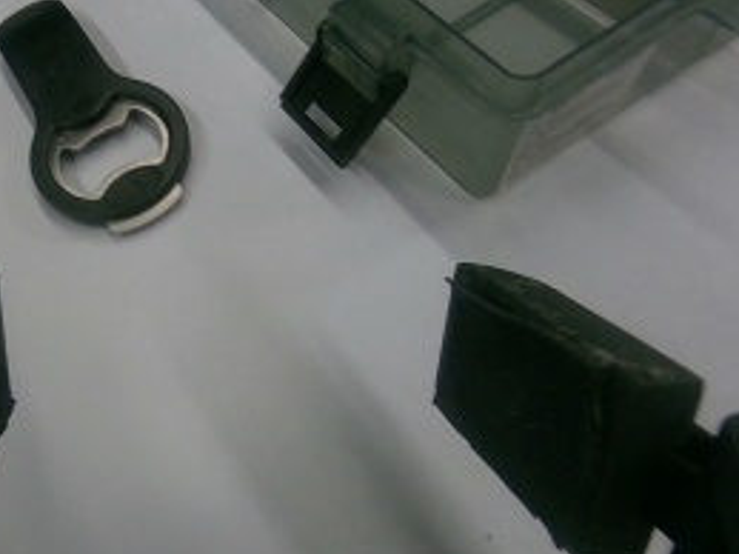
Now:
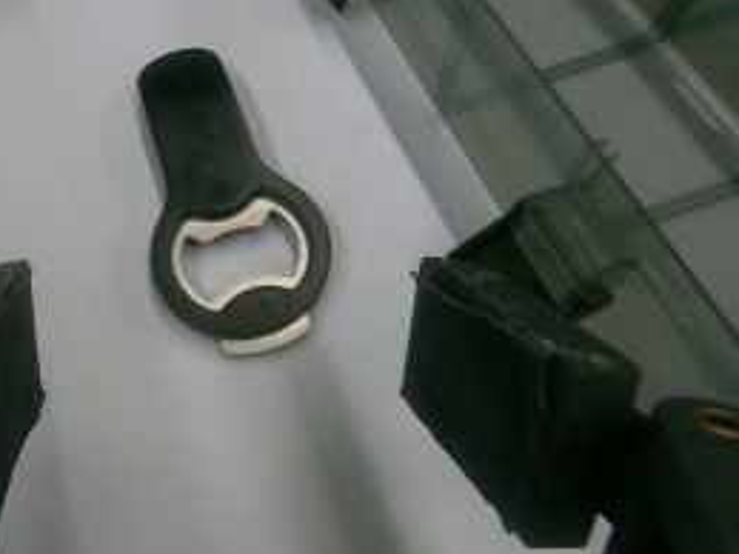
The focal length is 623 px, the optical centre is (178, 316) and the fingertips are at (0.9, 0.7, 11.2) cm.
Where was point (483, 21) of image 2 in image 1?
out of view
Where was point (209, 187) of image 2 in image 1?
[71, 102]
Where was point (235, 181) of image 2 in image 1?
[93, 92]
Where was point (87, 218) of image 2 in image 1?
out of view
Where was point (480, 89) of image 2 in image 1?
out of view
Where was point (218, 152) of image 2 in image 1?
[73, 73]
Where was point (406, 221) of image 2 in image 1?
[250, 92]
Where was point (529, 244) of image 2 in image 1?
[339, 62]
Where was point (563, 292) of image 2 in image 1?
[370, 85]
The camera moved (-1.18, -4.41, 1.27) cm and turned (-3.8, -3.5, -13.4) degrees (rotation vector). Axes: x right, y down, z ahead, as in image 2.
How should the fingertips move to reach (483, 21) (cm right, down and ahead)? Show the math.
Same point in image 1: out of view, so can't triangulate
Depth by eye ≈ 13.4 cm
Right of the camera = (x − centre x) × depth ÷ focal length = (483 − 178) × 13.4 ÷ 623 = 6.6 cm
Down from the camera = (y − centre y) × depth ÷ focal length = (21 − 316) × 13.4 ÷ 623 = -6.3 cm
Offset = (right, down, depth) − fingertips = (6.6, -6.3, 13.4) − (0.9, 0.7, 11.2) = (5.7, -7.0, 2.2) cm
Is that point where the fingertips would close? no
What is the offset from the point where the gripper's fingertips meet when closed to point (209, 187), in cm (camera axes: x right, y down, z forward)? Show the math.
Same point in image 1: (71, 102)
Lens distortion: small
Without the rotation = (71, 102) rotated by (3.8, 3.5, 13.4) degrees = (165, 41)
Shift in y = 41 − 187 = -146 px
Pixels from centre = 41 − 316 = -275 px
Depth = (focal length × move down − pixels from centre × move ahead) ÷ shift = (623 × (-4.41) − (-275) × 1.27) ÷ (-146) = (-2747.43 − (-349.25)) ÷ (-146) = -2398.18 ÷ (-146) = 16.4 cm
Right of the camera = (x − centre x) × depth ÷ focal length = (209 − 178) × 16.4 ÷ 623 = 0.8 cm
Down from the camera = (y − centre y) × depth ÷ focal length = (187 − 316) × 16.4 ÷ 623 = -3.4 cm
Offset = (right, down, depth) − fingertips = (0.8, -3.4, 16.4) − (0.9, 0.7, 11.2) = (-0.1, -4.1, 5.2) cm
Is that point where the fingertips would close? no
